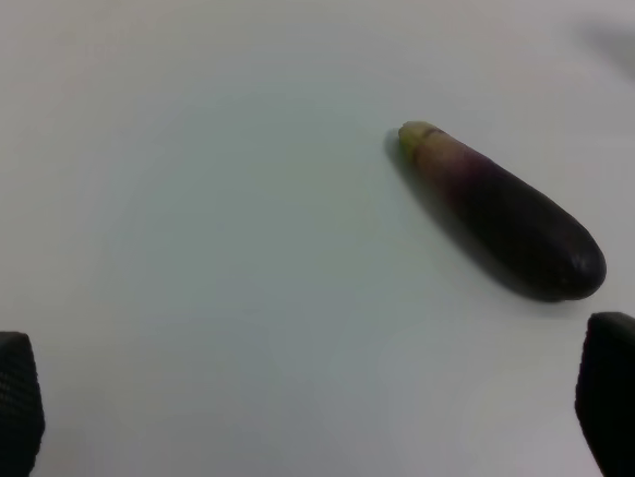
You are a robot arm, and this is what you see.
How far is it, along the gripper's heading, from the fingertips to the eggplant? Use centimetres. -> 25.9
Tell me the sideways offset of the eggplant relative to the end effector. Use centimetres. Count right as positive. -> 12.6
